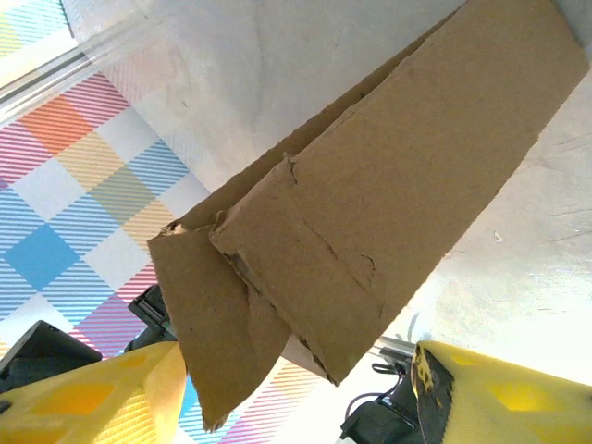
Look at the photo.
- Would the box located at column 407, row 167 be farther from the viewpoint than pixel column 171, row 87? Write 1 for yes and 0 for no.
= 0
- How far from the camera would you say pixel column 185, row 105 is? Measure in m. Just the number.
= 0.483
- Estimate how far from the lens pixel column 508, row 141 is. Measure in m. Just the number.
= 0.120
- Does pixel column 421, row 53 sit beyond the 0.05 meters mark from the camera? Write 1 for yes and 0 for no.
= 1
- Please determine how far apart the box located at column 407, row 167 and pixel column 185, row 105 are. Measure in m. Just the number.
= 0.439
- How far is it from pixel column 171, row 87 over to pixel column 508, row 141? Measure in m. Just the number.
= 0.445
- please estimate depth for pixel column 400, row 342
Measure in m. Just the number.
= 0.527
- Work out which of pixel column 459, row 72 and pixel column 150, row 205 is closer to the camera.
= pixel column 459, row 72
